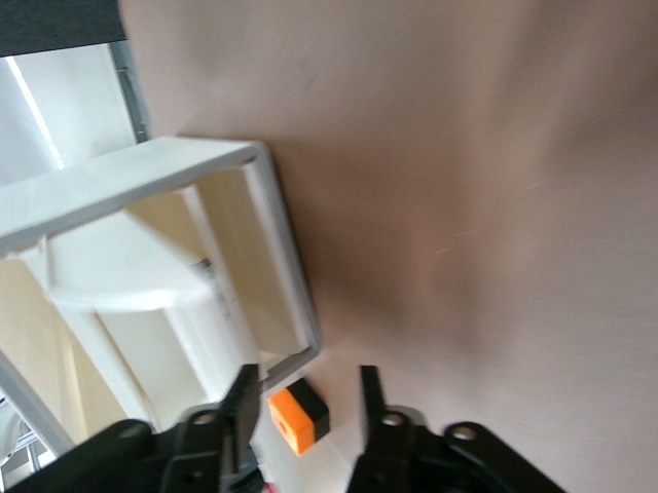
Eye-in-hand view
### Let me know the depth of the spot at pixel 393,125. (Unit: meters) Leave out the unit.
0.260

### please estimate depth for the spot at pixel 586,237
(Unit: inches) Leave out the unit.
7.4

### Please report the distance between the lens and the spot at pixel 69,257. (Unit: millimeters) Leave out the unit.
304

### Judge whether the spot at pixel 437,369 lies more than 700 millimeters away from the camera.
No.

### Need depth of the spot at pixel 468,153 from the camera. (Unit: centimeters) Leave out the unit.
22.2

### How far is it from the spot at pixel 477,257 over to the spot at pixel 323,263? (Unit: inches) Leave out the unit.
7.9

